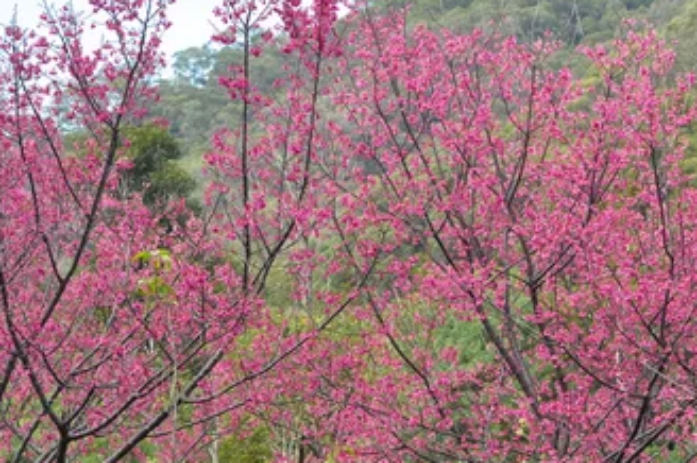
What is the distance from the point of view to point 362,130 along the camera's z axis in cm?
752

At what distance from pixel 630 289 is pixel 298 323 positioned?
2.40 m

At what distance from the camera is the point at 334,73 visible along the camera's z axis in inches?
287

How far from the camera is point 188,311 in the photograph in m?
5.71

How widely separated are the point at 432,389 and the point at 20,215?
8.76 feet

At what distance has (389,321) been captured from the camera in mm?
7459

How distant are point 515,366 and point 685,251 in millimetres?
1207

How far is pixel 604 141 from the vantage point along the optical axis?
7.22 meters

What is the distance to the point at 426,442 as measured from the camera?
7550mm

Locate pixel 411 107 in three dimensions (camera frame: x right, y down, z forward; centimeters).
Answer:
(39, -76, 743)

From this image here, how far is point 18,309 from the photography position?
6.00 m

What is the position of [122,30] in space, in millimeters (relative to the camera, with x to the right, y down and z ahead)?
(-1015, -900, 5507)

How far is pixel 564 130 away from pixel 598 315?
3.96 feet

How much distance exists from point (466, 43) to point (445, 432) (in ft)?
7.93

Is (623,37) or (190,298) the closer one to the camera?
(190,298)

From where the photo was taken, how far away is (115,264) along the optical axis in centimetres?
645

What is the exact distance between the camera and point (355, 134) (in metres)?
7.60

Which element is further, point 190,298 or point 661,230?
point 661,230

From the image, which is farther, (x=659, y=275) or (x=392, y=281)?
(x=392, y=281)

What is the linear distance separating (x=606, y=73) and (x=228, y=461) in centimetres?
1073

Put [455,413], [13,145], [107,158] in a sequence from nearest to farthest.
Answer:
[107,158], [13,145], [455,413]

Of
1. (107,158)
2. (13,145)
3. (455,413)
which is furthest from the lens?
(455,413)

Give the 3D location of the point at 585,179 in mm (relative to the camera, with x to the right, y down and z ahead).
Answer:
(1426, -313, 7192)
